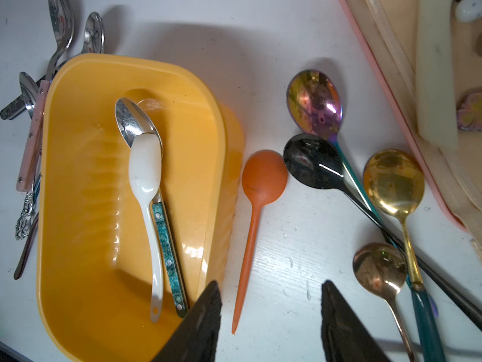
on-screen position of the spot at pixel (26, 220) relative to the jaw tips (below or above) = above
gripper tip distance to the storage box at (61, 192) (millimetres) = 212
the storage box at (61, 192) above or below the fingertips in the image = above
